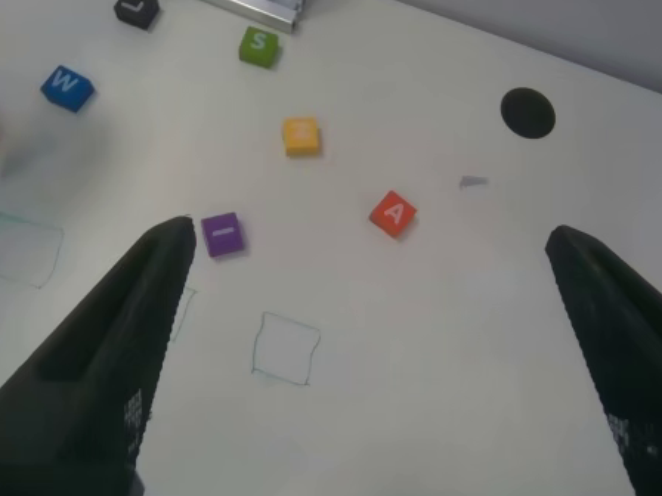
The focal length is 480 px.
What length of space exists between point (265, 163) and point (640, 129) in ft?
1.294

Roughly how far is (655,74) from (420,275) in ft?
1.188

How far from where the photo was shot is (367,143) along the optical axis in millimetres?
455

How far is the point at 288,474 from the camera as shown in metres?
0.364

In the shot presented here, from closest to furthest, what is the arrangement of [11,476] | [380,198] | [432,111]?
[11,476]
[380,198]
[432,111]

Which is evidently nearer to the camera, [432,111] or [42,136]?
[42,136]

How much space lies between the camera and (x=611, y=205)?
1.546 feet

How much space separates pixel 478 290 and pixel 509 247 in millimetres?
54

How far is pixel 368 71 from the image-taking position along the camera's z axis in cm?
47.8

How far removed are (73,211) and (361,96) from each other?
28.0cm

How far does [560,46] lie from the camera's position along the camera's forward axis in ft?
1.694

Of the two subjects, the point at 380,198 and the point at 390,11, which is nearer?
the point at 380,198

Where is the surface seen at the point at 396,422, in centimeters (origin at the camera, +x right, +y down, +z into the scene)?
(5.3, 14.2, 38.6)

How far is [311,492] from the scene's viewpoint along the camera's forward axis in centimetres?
36.2

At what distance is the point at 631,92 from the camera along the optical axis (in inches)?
20.26

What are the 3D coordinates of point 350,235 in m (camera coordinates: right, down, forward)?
(0.018, -0.011, 0.427)

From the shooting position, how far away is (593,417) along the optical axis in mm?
408

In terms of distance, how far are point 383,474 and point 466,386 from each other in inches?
3.94

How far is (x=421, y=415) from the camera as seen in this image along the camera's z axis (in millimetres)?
390

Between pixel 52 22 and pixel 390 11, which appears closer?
pixel 52 22

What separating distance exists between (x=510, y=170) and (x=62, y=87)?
1.360ft

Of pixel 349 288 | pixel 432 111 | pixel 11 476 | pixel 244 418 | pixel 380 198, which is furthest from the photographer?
pixel 432 111

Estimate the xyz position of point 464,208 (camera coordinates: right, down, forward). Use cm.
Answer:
(12.5, -3.6, 44.9)
